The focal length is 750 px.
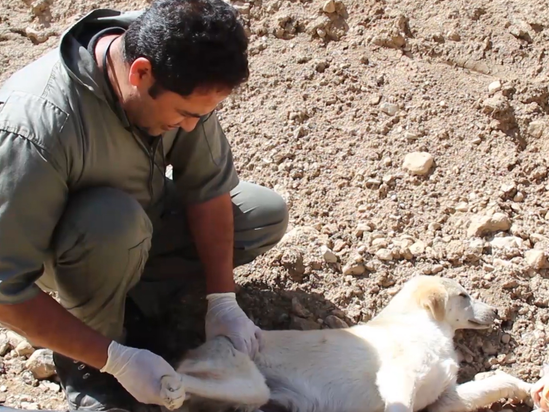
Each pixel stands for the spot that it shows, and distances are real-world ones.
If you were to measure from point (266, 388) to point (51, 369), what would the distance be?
1.08 meters

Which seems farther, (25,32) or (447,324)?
(25,32)

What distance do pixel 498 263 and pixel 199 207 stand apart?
69.0 inches

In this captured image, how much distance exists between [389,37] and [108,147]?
9.78 feet

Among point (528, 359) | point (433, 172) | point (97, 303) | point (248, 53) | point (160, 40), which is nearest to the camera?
point (160, 40)

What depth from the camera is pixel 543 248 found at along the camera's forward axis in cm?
414

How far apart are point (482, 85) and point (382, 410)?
8.26 ft

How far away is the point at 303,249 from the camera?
4268 mm

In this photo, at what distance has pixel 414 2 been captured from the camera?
5496 millimetres

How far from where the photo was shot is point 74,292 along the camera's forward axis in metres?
3.19

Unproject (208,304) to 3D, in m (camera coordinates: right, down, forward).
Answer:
(-0.32, 0.47, 3.58)

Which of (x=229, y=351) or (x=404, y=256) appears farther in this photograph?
(x=404, y=256)

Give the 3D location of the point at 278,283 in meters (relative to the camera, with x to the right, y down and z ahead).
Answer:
(0.02, 0.43, 4.16)

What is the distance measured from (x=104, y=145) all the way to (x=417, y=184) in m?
2.27

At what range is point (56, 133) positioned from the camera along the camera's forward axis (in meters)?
2.72

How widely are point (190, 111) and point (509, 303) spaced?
219 centimetres

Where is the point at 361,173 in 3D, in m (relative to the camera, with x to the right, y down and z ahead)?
(0.55, -0.20, 4.69)

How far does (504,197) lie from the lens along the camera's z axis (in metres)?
4.43

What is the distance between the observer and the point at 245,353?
3.39 metres

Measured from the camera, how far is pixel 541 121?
4.78m

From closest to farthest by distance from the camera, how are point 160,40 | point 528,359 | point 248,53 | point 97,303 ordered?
point 160,40, point 97,303, point 528,359, point 248,53

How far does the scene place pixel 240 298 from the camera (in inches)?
162
